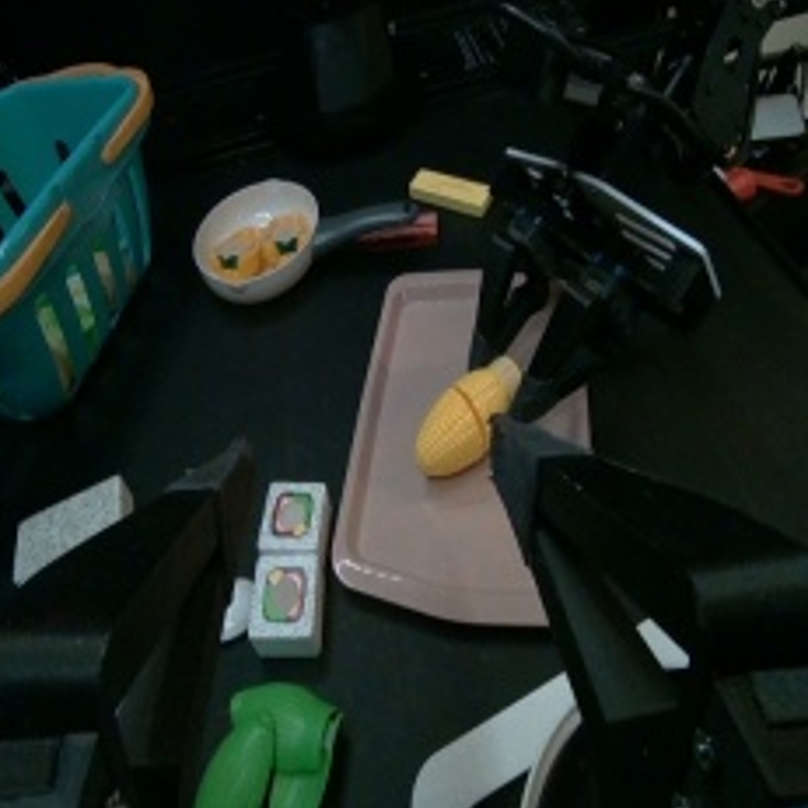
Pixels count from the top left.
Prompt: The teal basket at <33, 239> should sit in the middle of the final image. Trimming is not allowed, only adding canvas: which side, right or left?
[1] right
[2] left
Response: 2

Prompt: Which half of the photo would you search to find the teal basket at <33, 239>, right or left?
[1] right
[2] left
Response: 2

